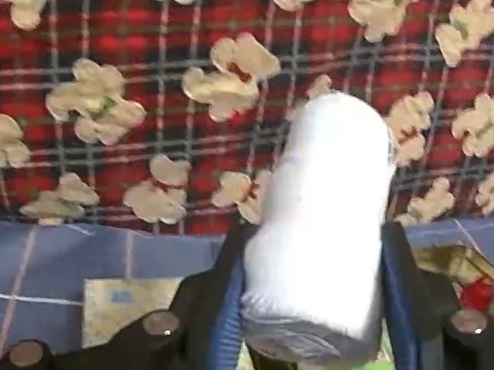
(1) Tell me how wide the white soft roll at (x=313, y=296) is. (Unit: cm) Format: JSON
Solution: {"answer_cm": 3}
